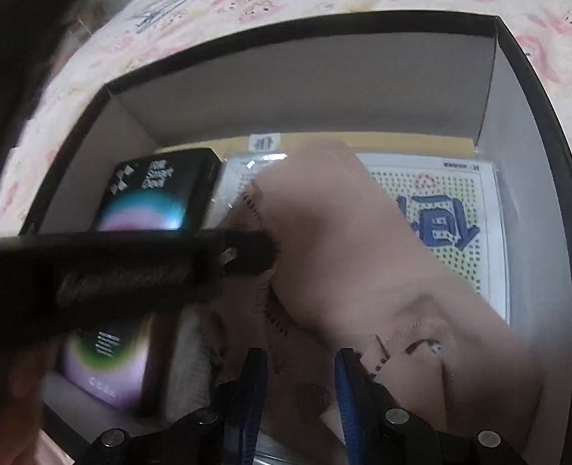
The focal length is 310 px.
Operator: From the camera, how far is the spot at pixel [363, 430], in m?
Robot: approximately 0.068 m
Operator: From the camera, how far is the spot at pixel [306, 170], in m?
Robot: approximately 0.160 m
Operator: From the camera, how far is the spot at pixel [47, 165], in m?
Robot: approximately 0.420 m
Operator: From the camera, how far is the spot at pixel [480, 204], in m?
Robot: approximately 0.138 m
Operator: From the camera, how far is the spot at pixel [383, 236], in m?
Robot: approximately 0.134 m
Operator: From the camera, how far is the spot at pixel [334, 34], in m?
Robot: approximately 0.150 m
